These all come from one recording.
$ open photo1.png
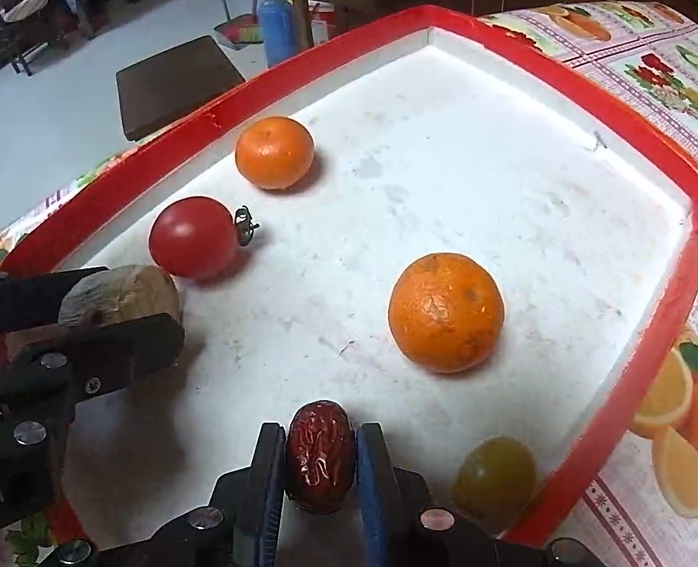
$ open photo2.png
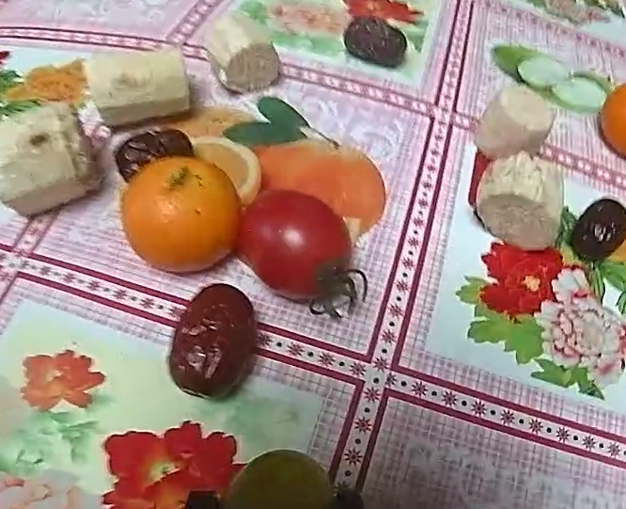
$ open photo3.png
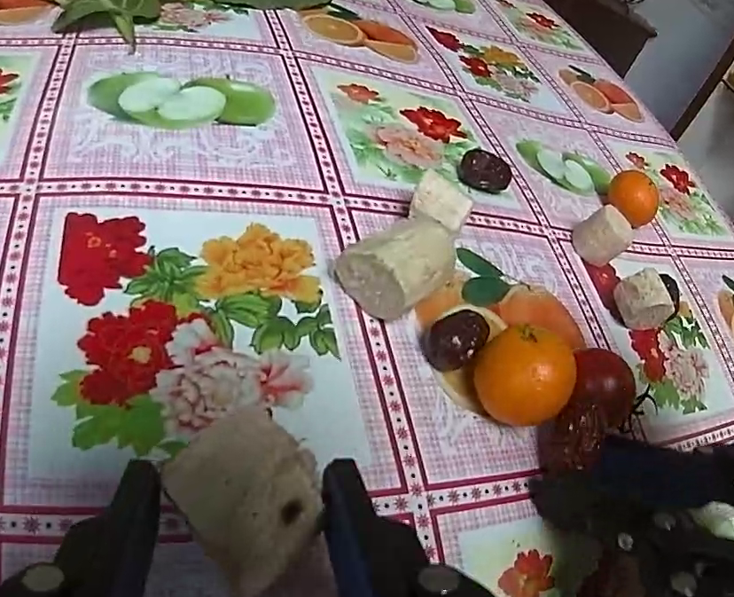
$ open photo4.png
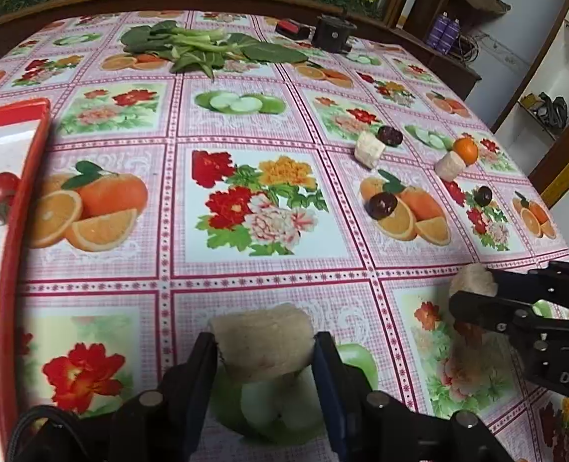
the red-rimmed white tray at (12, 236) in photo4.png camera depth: 10.7 cm
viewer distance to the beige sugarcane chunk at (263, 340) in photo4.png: 10.3 cm
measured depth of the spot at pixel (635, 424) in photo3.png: 21.8 cm
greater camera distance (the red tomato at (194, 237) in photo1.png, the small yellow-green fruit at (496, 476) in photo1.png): the red tomato
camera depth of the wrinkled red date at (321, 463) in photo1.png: 10.5 cm
